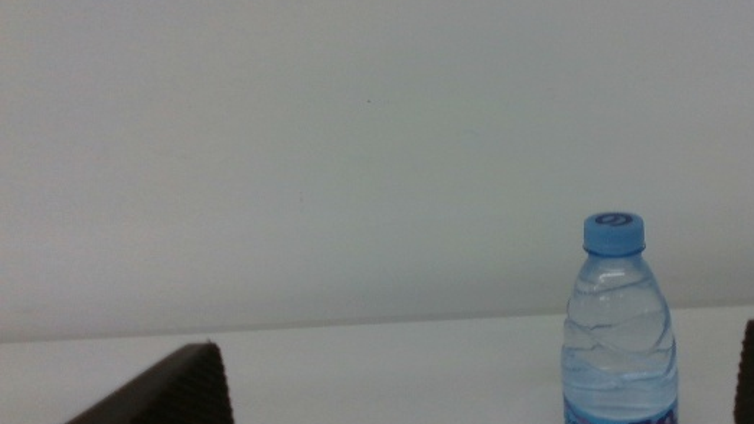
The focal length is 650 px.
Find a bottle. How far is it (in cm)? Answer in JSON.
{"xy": [620, 378], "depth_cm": 34.5}
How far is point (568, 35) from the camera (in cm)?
57.1
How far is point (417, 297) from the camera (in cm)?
66.3
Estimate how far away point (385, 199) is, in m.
0.631
